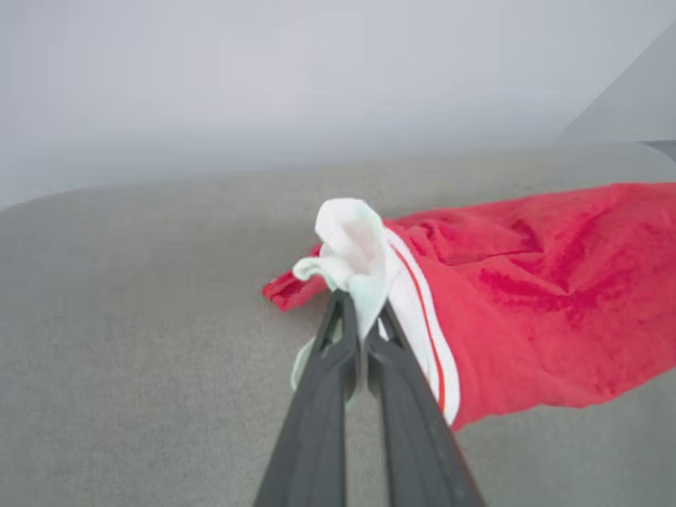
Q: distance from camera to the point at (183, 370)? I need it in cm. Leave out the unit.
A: 34.4
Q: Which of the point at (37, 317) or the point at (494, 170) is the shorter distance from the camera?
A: point at (37, 317)
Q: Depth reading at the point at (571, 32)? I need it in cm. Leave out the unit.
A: 41.6
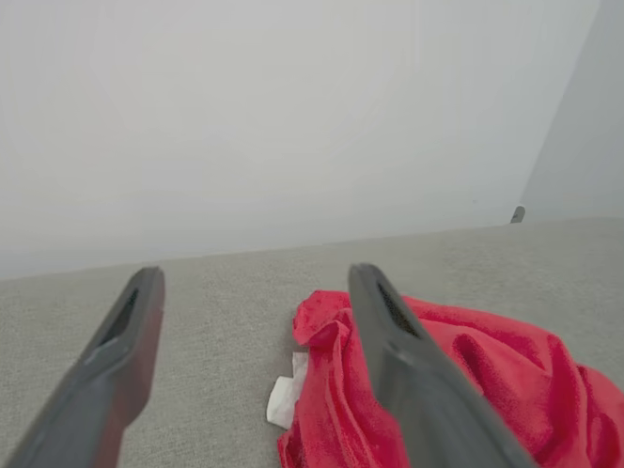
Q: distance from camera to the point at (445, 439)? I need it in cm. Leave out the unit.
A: 6.6
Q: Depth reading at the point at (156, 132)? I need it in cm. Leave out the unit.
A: 52.0
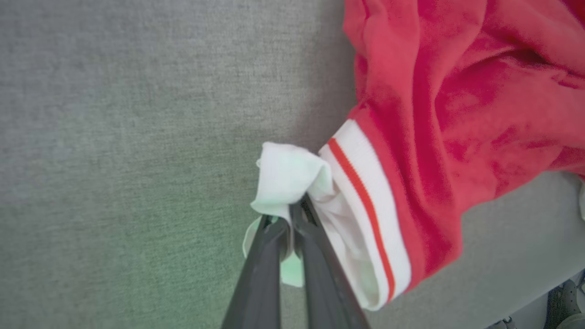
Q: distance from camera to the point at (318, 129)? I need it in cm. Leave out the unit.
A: 13.0
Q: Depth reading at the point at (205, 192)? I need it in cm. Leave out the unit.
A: 11.2
